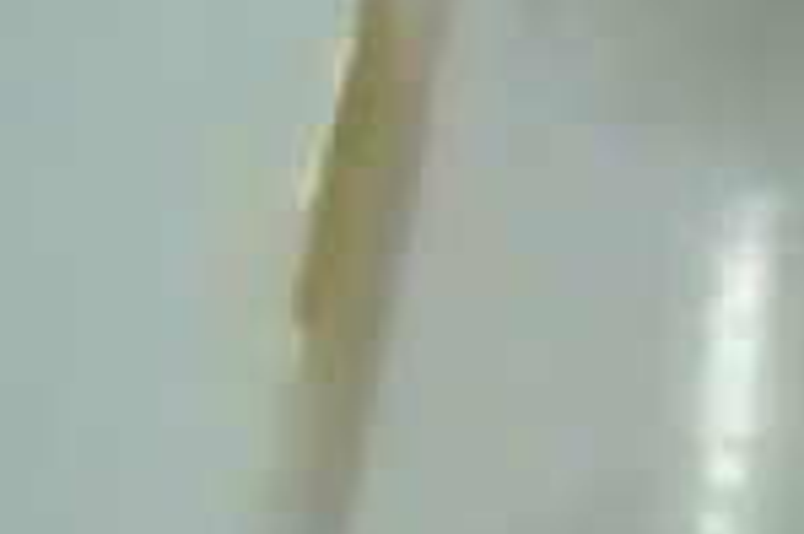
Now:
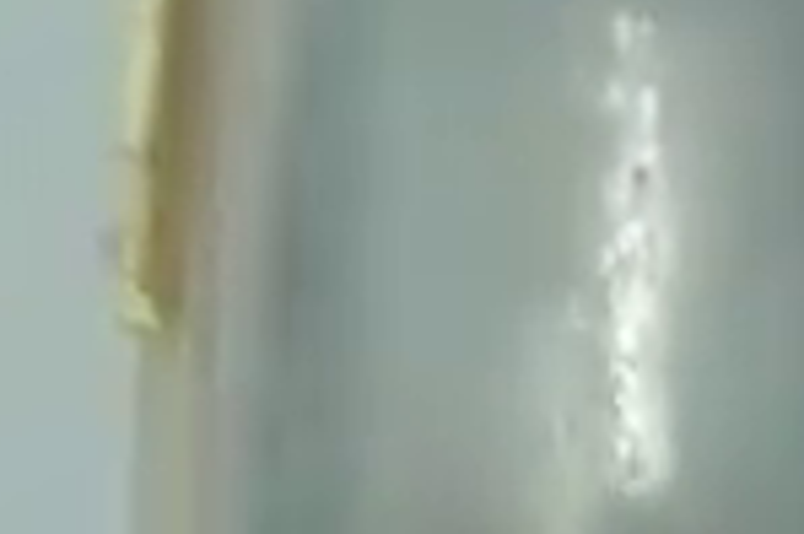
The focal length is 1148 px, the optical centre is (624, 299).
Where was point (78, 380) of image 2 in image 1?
out of view
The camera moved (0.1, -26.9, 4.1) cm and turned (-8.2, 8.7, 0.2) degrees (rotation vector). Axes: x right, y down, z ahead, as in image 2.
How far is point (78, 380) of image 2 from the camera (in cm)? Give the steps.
Same point in image 1: out of view, so can't triangulate
Estimated depth: about 20.3 cm
